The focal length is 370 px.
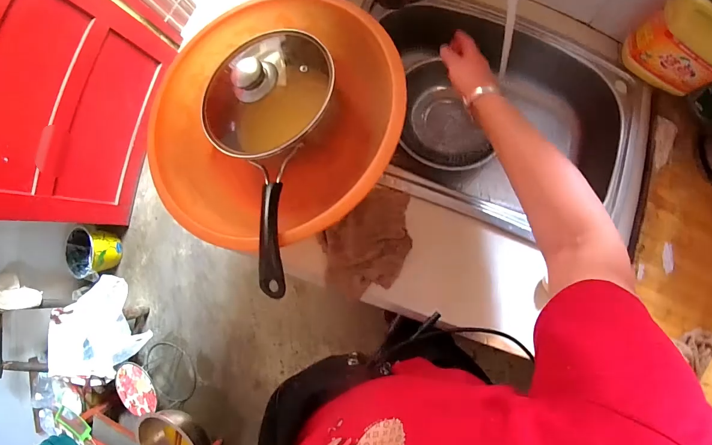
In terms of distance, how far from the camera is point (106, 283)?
113.7 centimetres

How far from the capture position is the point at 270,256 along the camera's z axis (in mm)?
407

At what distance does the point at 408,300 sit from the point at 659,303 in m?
0.426

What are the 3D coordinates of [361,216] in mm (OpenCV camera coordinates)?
(8, -9, 535)

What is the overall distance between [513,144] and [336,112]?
259 mm

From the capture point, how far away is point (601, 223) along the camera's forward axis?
30.1 cm

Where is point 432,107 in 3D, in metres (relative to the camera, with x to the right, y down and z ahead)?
(0.146, -0.229, 0.691)

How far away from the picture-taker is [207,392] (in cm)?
131.6

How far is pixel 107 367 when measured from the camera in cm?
110.0

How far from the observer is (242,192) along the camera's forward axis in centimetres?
53.7

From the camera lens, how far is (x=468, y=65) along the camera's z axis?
0.435 metres

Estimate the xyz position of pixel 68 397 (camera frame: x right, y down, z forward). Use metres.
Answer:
(-1.251, 0.678, 1.071)

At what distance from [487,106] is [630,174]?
12.22 inches

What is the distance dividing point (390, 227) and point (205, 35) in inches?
16.12

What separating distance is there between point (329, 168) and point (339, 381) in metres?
0.298

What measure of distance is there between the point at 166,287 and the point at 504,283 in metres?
1.333

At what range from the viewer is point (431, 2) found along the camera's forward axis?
0.572 m

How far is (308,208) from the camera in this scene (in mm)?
546
